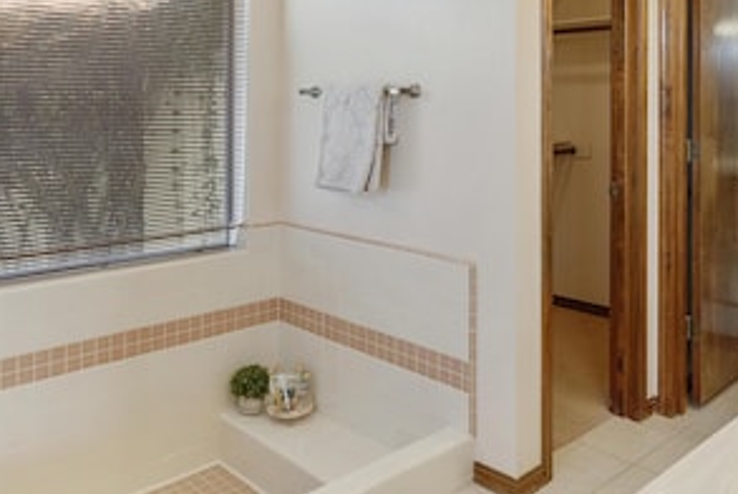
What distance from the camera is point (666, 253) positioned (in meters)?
2.67

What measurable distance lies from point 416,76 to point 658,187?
3.54 ft

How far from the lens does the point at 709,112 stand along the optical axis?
266 centimetres

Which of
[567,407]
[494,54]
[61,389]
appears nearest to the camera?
[494,54]

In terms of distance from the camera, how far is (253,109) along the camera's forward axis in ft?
9.73

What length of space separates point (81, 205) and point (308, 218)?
35.8 inches

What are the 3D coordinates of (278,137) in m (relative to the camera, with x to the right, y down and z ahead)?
(-0.41, -0.52, 3.06)

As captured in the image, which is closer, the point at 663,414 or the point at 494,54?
the point at 494,54

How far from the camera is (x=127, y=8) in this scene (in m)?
2.54

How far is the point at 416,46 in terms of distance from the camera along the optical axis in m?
2.38

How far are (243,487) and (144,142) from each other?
1401 millimetres

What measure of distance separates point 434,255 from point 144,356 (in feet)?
3.90

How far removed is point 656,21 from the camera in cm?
252

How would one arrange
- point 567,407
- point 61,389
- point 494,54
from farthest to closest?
point 567,407, point 61,389, point 494,54

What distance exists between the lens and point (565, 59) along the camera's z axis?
4114 millimetres

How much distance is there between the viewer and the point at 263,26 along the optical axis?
2925 millimetres

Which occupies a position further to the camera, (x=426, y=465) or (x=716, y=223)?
(x=716, y=223)

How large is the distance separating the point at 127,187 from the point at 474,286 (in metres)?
1.39

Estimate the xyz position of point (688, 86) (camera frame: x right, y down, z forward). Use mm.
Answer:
(1292, -653, 2593)

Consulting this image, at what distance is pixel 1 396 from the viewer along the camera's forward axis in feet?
7.81

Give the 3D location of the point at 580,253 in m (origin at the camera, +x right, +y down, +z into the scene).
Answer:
(1.35, 0.01, 4.28)

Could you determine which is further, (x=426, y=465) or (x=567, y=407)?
(x=567, y=407)

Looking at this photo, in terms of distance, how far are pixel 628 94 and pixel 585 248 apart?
6.03 feet
